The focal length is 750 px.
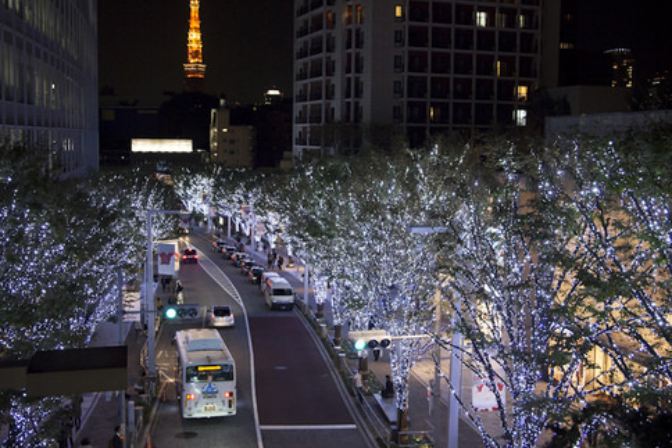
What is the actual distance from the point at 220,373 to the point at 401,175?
9326 mm

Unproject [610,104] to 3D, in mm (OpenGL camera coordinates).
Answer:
(15732, 6848, -42498)

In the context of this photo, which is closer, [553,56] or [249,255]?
[249,255]

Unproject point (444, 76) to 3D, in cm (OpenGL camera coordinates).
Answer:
(1059, 1430, -7217)

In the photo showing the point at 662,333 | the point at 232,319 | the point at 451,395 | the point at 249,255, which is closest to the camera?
the point at 662,333

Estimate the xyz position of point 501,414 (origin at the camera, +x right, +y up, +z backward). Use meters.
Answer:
(3.42, -3.92, -15.50)

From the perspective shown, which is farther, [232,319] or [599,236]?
[232,319]

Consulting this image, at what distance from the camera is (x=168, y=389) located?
93.6 ft

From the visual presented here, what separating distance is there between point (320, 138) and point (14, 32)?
45.1 metres

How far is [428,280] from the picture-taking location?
80.5 feet

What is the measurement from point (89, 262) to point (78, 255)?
579 centimetres

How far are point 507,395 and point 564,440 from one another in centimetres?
1891

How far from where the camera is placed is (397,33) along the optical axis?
234ft

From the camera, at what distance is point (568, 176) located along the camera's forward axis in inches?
870

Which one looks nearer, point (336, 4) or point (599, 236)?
point (599, 236)

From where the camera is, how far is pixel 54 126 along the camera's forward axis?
39.6 metres

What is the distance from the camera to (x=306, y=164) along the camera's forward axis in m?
54.1

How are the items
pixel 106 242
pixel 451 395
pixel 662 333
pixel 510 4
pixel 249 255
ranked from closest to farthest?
1. pixel 662 333
2. pixel 451 395
3. pixel 106 242
4. pixel 249 255
5. pixel 510 4

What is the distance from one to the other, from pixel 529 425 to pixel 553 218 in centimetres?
422

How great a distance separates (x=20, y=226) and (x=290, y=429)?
11314 mm

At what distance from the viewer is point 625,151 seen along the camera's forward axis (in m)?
13.2

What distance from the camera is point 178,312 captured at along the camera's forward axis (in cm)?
2539

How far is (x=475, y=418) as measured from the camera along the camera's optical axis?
17459 millimetres
